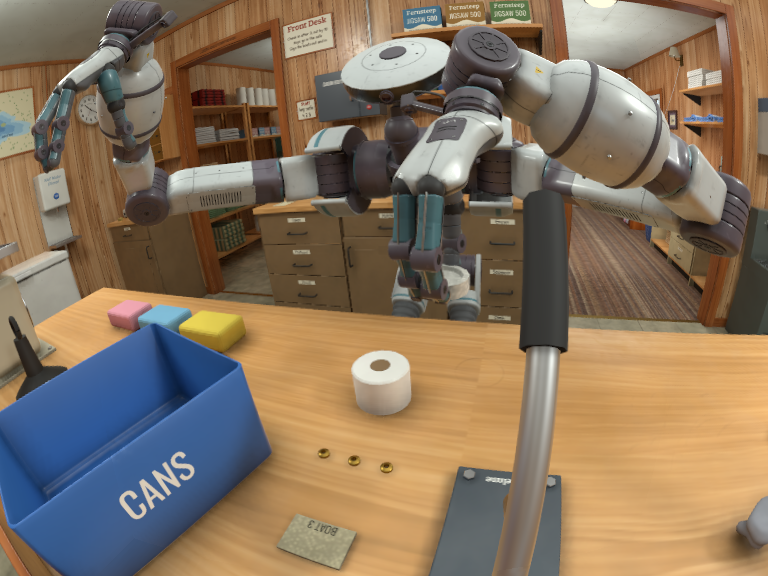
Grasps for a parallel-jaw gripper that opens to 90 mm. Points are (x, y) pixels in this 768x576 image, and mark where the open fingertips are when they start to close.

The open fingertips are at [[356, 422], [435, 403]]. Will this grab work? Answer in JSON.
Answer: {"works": false, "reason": "misses"}

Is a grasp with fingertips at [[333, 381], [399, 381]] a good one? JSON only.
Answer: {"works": false, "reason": "finger_hits_object"}

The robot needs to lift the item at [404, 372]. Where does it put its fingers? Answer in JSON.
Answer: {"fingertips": [[345, 390], [418, 382]]}

